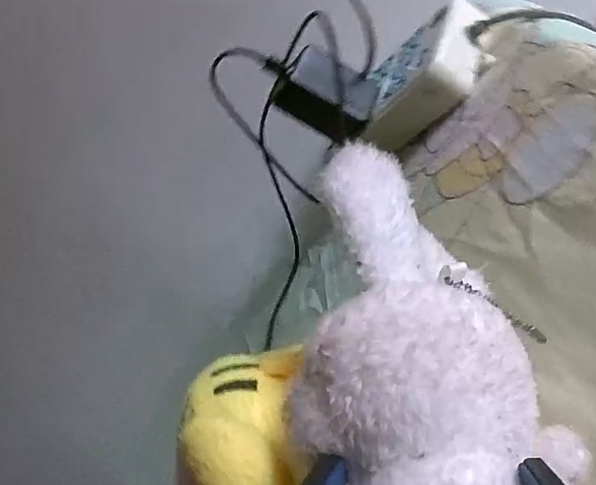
Need depth of the yellow plush at [235, 419] from the camera. I need it in mm. No need to be exact. -> around 179 millimeters
If you measured from the camera, would the spot at [566, 324] or the white plush rabbit at [418, 411] be closer? -> the white plush rabbit at [418, 411]
How much more depth does the spot at [94, 65] have than the spot at [427, 340] in mm? No need to be exact. -> around 482 millimeters
Depth of the spot at [184, 192] from the viewer in mm? No need to be exact. -> around 671 millimeters
Estimate, in the real 3D scene, the distance from the spot at [184, 192] to the yellow plush at [235, 419]. I need it in mm. No need to be exact. -> around 514 millimeters
Which is further off, the spot at [6, 353] or the spot at [220, 319]? -> the spot at [6, 353]
Give the 3D distance separating the white plush rabbit at [418, 411] and the spot at [94, 65]. I need it in mm. No need to be exact. -> around 587 millimeters
Estimate the real-world distance between the spot at [427, 340] and the spot at [220, 319]. I need it in mm. No need to be exact. -> around 517 millimeters
